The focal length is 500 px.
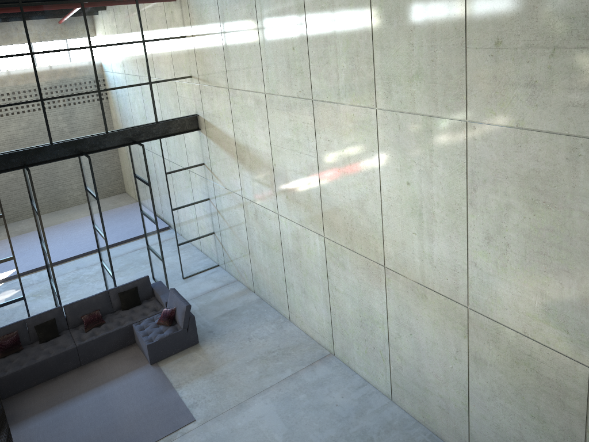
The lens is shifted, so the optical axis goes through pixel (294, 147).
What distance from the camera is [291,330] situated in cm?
973

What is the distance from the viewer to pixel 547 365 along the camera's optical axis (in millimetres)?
5278

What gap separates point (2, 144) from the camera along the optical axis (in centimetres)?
950

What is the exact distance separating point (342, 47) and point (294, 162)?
94.8 inches

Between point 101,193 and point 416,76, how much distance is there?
15.4 meters

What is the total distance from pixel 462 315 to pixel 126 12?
333 inches

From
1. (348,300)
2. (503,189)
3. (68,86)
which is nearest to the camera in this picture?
(503,189)

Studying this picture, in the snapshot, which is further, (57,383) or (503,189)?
(57,383)

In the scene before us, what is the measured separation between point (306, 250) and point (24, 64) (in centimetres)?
630

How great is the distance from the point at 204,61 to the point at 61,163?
9.58 m

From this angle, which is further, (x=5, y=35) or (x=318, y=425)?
(x=5, y=35)

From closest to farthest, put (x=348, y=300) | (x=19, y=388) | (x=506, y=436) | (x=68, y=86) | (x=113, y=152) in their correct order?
(x=506, y=436) < (x=348, y=300) < (x=19, y=388) < (x=68, y=86) < (x=113, y=152)

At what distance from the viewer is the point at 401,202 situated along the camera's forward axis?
6577 millimetres

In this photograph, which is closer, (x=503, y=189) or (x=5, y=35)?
(x=503, y=189)

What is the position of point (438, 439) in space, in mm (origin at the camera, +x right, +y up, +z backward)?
(1989, -4040, -6969)

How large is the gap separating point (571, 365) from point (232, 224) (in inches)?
296

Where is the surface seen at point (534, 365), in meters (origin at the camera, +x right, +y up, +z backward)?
(2.58, -2.34, -5.42)

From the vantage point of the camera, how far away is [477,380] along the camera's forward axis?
6161 millimetres

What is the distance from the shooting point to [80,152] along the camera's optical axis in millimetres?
10295

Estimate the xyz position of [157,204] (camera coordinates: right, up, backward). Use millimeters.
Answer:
(-4281, -1779, -15819)

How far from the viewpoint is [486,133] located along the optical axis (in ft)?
17.3

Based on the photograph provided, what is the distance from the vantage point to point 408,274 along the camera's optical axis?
6.78 meters

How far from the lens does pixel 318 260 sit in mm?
8603
